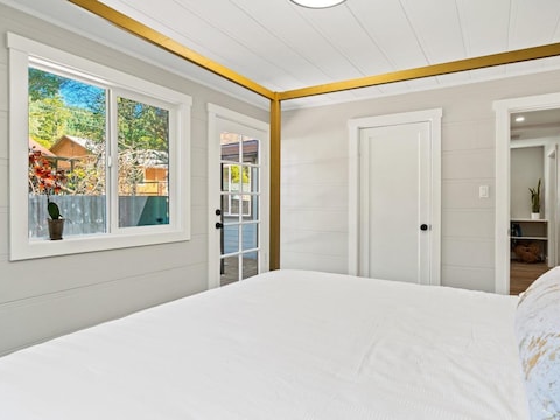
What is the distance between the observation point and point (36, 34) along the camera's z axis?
2.23 m

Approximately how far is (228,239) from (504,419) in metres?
3.13

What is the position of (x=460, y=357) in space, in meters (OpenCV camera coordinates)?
(0.48, 0.39, 0.88)

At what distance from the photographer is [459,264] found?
3103 mm

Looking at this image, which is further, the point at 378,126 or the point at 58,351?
the point at 378,126

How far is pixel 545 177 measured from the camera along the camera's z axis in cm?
565

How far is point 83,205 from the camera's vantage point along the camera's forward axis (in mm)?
2602

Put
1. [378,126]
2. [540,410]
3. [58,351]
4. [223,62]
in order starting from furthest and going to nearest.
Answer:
[378,126], [223,62], [58,351], [540,410]

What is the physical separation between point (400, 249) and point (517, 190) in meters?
4.14

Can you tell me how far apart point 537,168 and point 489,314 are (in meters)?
6.11

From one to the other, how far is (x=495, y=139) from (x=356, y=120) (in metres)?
1.36

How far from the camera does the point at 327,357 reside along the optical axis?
0.94 metres

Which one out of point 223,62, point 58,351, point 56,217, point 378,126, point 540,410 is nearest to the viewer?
point 540,410

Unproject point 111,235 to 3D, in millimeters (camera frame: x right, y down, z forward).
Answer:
(-1224, 184, 2689)

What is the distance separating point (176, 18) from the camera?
227 centimetres

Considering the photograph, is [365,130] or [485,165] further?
[365,130]

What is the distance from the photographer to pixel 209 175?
336 centimetres

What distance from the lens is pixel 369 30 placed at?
2.29 meters

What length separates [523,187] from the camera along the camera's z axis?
19.6ft

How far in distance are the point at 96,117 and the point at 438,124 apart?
2.90 metres

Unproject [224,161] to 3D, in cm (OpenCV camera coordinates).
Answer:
(-54, -49, 355)

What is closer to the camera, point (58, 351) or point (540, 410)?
point (540, 410)

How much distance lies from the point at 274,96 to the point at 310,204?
1.89 meters
